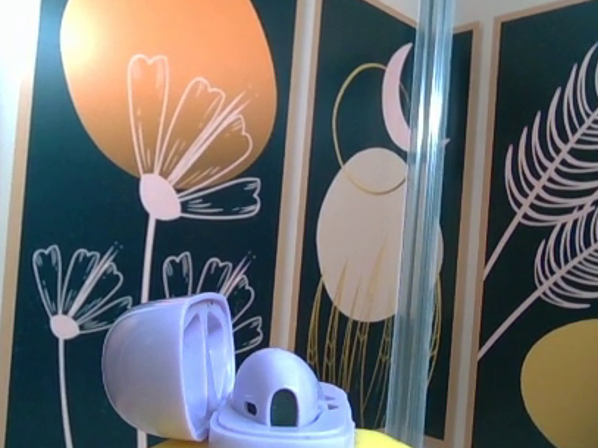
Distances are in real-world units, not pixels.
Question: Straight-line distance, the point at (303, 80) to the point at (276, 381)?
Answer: Roughly 27.4 in

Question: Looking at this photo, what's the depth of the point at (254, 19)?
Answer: Roughly 27.0 in

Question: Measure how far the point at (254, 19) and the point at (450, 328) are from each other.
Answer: Roughly 20.0 in

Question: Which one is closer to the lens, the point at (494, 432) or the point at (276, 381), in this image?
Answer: The point at (276, 381)

